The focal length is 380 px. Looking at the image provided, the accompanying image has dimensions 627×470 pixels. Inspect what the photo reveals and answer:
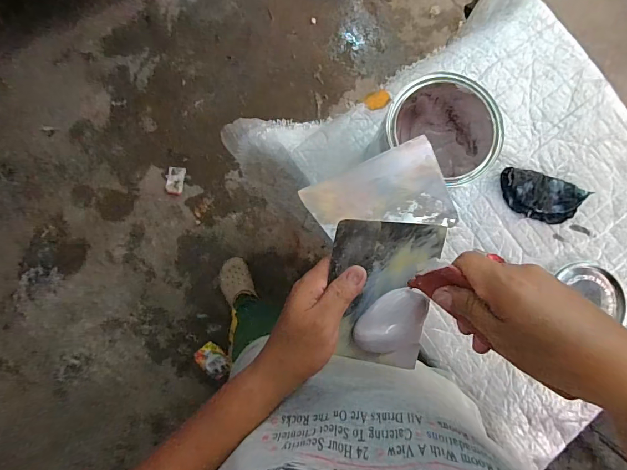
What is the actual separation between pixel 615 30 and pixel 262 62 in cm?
146.6

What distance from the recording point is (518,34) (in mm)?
763

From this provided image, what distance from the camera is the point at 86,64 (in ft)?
4.999

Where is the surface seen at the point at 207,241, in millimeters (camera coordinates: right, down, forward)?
(-414, 25, 1479)

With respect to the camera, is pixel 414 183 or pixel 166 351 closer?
pixel 414 183

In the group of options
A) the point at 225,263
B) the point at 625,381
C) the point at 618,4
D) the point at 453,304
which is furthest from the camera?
the point at 618,4

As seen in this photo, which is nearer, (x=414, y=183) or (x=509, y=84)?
(x=414, y=183)

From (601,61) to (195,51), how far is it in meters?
1.698

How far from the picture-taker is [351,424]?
1.096ft

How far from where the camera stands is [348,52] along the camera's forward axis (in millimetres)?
1547

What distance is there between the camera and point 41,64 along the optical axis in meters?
1.506

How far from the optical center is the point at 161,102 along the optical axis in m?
1.505

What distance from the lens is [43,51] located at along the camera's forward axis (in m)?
1.494

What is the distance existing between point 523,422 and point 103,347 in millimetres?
1387

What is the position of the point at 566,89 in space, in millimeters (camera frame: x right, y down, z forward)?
(502, -289, 751)

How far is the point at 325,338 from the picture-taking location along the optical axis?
0.316 metres

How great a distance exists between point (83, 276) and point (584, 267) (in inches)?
61.70

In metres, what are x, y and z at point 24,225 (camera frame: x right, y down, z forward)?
(-1.126, -0.036, 1.475)

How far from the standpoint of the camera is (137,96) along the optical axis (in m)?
1.515

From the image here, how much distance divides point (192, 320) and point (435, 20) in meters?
1.543

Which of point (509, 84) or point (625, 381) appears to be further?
point (509, 84)

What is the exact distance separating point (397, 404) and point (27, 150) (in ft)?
5.648

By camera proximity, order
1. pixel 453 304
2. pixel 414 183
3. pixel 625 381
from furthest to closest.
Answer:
pixel 414 183 → pixel 453 304 → pixel 625 381
